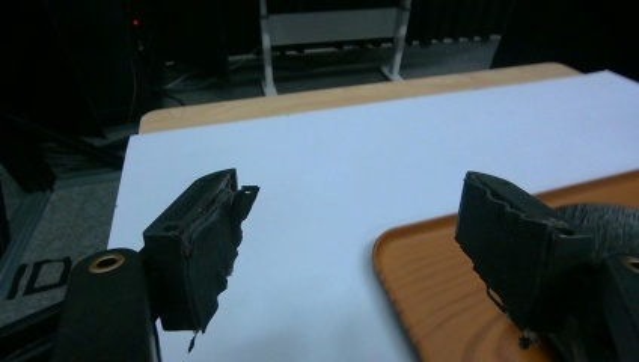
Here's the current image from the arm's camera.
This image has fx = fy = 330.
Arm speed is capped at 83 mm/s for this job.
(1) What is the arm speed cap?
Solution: The arm speed is capped at 83 mm/s.
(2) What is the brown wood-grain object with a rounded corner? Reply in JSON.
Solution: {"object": "tray"}
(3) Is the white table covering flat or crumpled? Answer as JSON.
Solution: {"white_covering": "flat"}
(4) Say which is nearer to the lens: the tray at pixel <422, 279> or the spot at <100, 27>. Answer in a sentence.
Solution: For the tray at pixel <422, 279> versus the spot at <100, 27>, closer to the camera is the tray at pixel <422, 279>.
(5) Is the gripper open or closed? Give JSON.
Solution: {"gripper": "open"}
